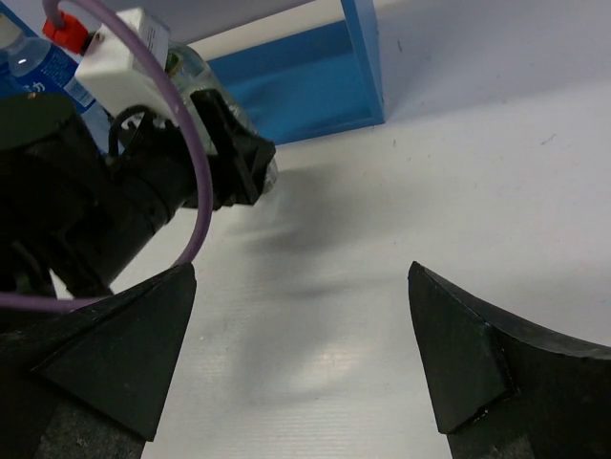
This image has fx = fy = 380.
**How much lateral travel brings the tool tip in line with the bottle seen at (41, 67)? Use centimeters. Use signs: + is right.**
-30

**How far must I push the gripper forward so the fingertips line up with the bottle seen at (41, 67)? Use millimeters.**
319

